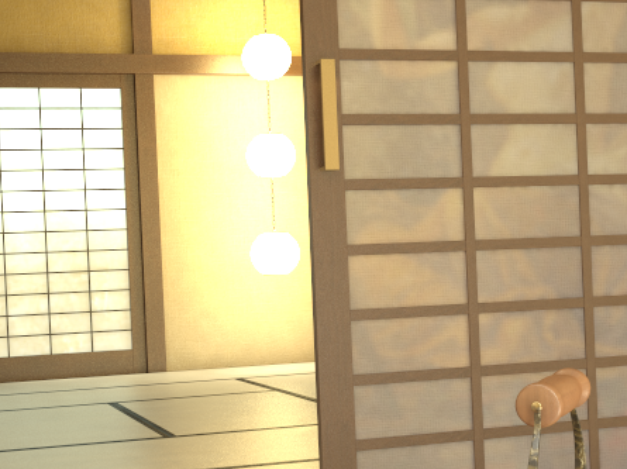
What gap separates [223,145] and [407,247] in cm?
617

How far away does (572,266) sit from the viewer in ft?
12.0

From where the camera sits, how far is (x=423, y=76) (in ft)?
11.6

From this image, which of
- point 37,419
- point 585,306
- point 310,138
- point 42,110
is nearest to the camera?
point 310,138

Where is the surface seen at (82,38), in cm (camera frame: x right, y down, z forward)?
(-170, -144, 926)

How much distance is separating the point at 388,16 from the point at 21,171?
19.8 feet

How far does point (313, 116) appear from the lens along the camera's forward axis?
3426 millimetres

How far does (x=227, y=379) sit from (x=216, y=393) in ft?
3.09

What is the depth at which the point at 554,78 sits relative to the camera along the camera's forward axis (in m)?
3.67

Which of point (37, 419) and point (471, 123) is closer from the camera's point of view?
point (471, 123)

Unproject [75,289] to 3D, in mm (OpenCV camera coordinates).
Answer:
(-1750, 406, 9185)

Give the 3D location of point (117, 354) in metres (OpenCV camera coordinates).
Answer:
(-1.45, 0.89, 9.24)

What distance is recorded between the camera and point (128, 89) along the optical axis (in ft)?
30.6

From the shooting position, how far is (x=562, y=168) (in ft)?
12.0

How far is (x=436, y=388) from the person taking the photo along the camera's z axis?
3517mm

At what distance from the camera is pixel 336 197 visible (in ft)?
11.3

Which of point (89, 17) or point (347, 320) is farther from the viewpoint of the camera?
point (89, 17)

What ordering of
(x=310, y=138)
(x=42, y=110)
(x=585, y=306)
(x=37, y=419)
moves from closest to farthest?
(x=310, y=138)
(x=585, y=306)
(x=37, y=419)
(x=42, y=110)

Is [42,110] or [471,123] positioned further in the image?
[42,110]

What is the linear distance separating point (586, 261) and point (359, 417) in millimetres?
833

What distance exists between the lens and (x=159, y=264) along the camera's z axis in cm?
932

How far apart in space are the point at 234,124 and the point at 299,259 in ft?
3.78

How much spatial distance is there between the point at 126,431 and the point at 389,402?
8.47ft
